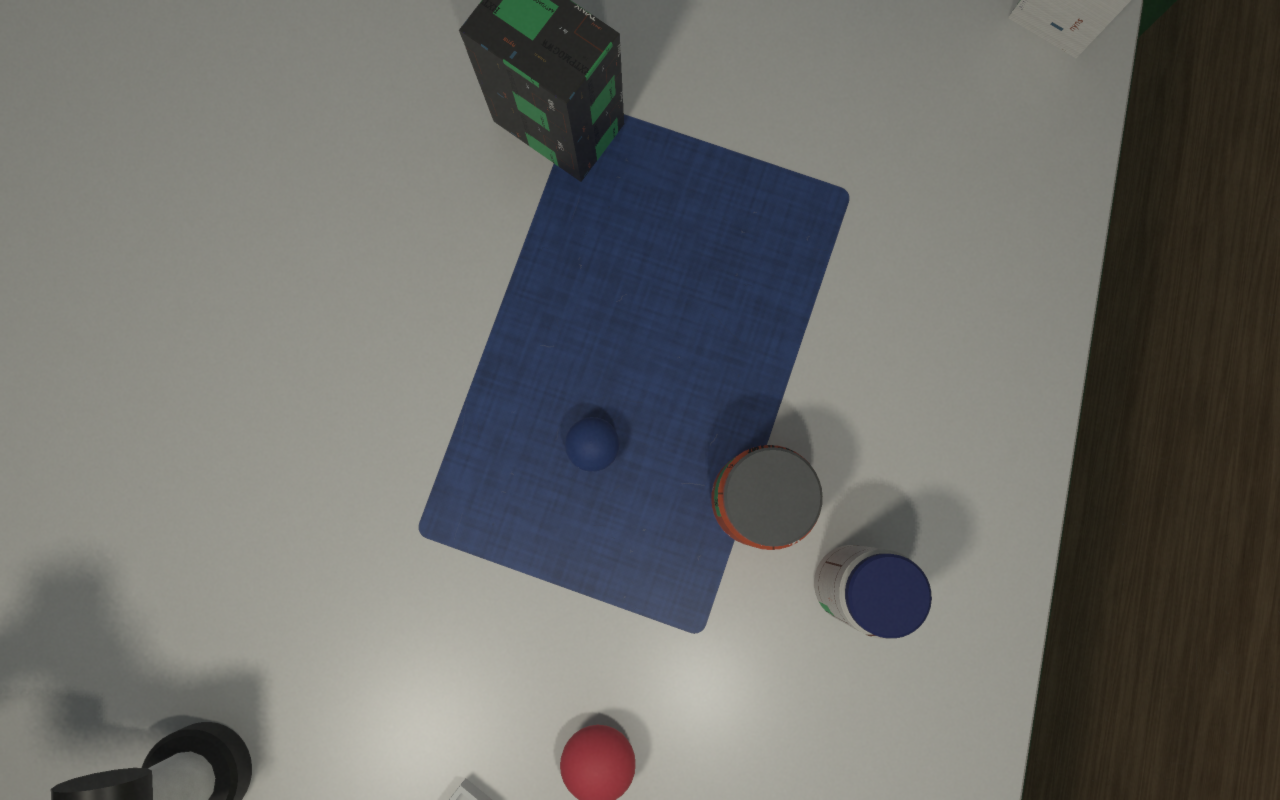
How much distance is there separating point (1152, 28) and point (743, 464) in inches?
47.07

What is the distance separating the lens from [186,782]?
27.48 inches

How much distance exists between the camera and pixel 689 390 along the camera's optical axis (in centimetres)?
80.6

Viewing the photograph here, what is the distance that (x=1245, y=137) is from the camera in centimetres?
115.4

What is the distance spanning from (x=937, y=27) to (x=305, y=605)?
0.707 m

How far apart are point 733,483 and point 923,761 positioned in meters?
0.280

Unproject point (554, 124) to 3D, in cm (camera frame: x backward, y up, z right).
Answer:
(-72.7, 20.2, -6.3)

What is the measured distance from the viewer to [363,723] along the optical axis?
0.777 meters

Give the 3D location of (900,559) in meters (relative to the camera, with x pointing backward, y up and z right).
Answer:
(-0.663, -0.107, 0.174)

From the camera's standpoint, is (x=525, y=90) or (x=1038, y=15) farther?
(x=1038, y=15)

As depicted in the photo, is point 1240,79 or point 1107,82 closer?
point 1107,82

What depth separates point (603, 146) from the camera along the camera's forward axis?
81.7 cm

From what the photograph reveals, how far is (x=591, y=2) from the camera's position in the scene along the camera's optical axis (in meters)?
0.845

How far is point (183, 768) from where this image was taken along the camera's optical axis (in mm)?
707

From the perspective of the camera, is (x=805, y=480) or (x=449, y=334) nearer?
(x=805, y=480)

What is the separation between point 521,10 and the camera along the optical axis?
0.675 meters

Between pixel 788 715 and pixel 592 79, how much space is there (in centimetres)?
49.9
